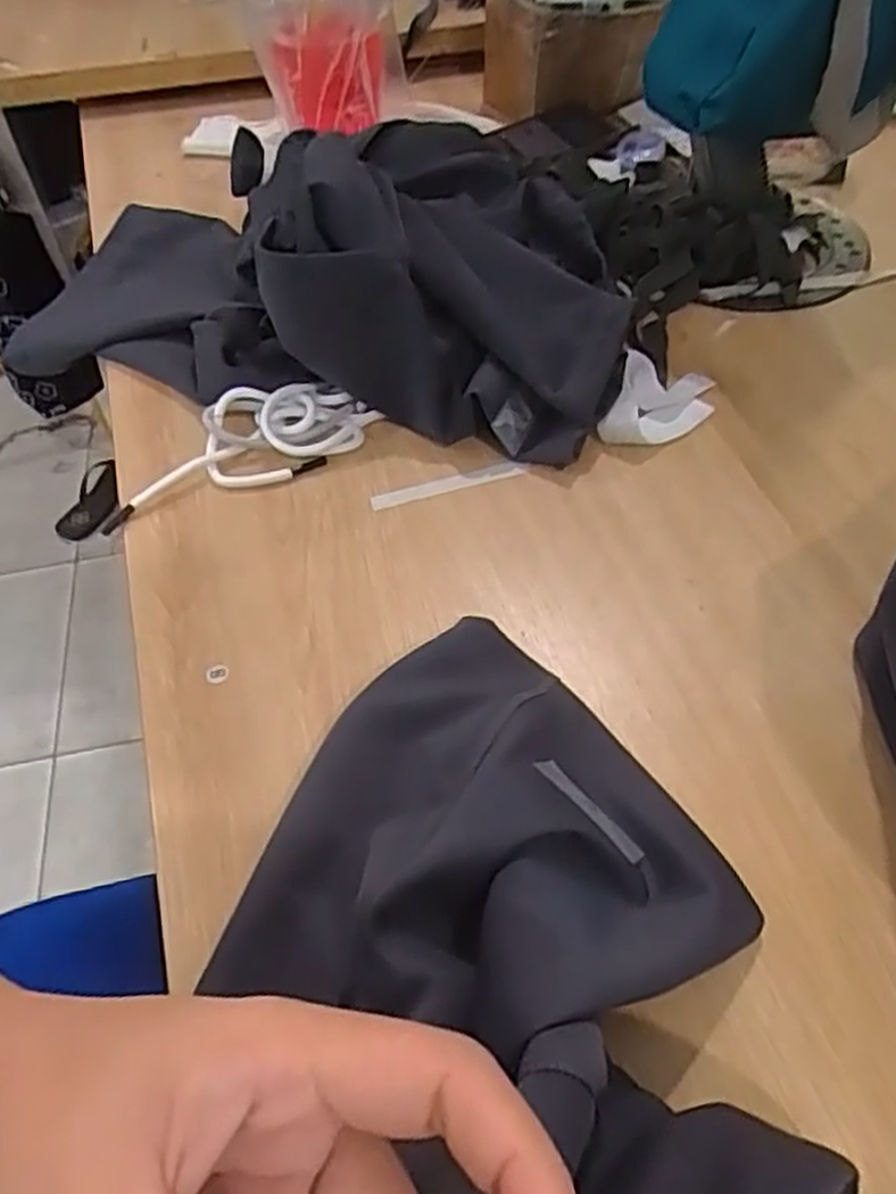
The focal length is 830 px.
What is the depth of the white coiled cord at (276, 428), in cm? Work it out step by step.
Opposite edges: (110, 516), (364, 440)
Real size: about 16.3 cm
Size in the image = sqrt((364 - 110)^2 + (516 - 440)^2) = 265 px
Distance = focal length * real size / size in the image = 830 * 16.3 / 265 = 51.1 cm
